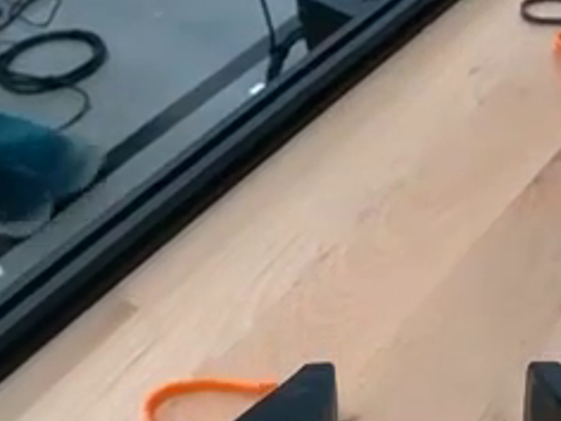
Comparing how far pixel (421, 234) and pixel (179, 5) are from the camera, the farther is pixel (179, 5).
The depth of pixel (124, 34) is 2.23 m.
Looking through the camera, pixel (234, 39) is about 2.10 m away.
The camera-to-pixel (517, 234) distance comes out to 0.31 m.
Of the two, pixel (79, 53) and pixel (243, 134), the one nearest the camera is pixel (243, 134).
